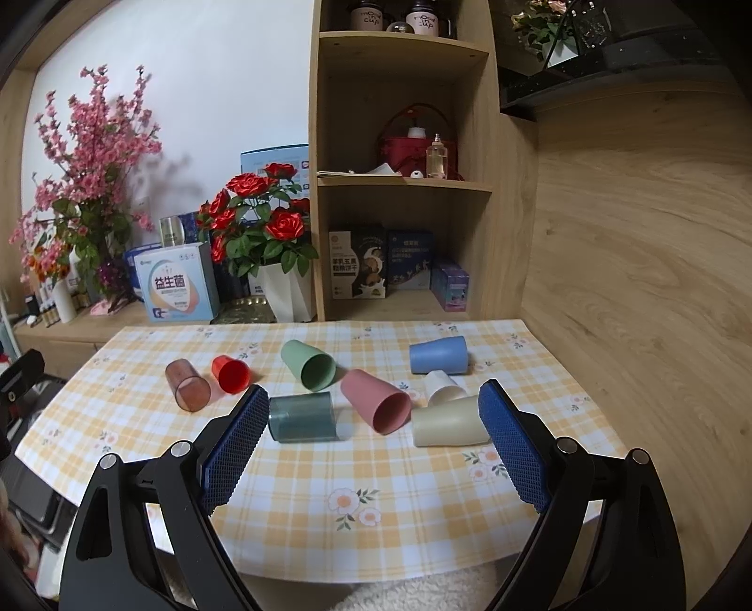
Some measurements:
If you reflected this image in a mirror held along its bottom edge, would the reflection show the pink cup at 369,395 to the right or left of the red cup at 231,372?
right
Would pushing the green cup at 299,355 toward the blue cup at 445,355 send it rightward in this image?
yes
